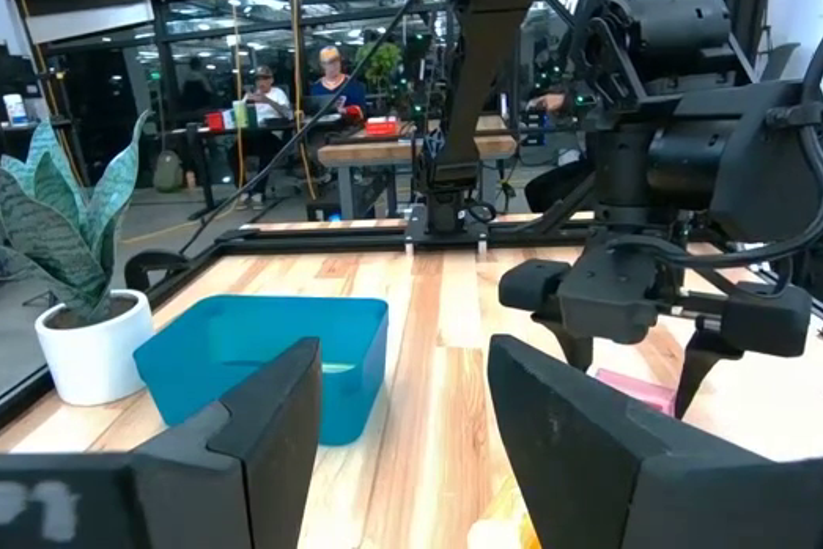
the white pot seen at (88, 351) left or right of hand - Left.
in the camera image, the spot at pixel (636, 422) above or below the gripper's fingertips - Below.
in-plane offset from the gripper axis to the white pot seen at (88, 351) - 24.8 centimetres to the left, 15.9 centimetres down.
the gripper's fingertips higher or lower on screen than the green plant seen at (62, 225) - Lower.
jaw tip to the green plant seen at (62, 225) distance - 37.6 centimetres.
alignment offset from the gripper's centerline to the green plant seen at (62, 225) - 24.4 centimetres to the left, 4.5 centimetres down.
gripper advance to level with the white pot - 28.9 centimetres.
